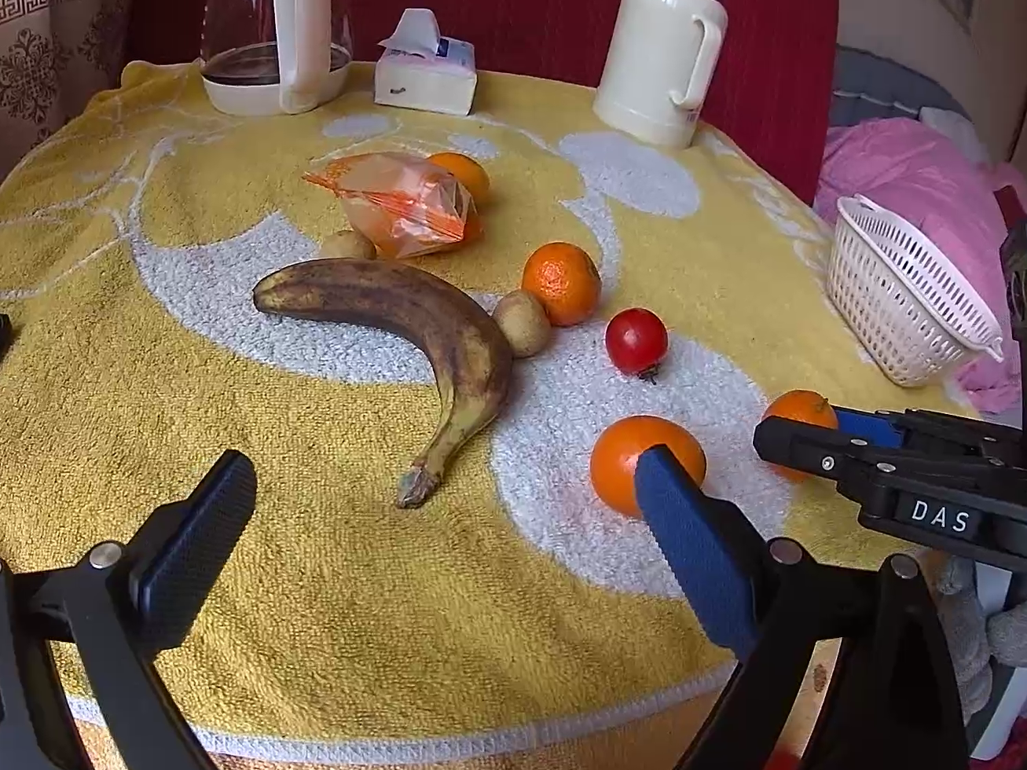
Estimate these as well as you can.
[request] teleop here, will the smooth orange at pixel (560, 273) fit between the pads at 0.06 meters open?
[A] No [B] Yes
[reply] [B]
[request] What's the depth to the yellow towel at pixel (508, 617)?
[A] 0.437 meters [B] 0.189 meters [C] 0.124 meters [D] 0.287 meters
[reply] [C]
